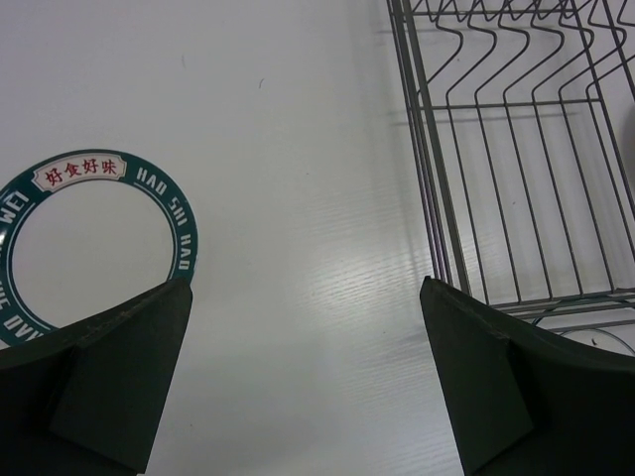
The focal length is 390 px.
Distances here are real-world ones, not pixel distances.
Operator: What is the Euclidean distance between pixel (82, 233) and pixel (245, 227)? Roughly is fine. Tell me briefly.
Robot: As the crow flies, pixel (82, 233) to pixel (245, 227) is 14 cm.
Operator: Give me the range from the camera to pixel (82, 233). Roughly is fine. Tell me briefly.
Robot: The range from the camera to pixel (82, 233) is 34 cm.
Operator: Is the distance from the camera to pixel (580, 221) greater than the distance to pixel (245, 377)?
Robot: yes
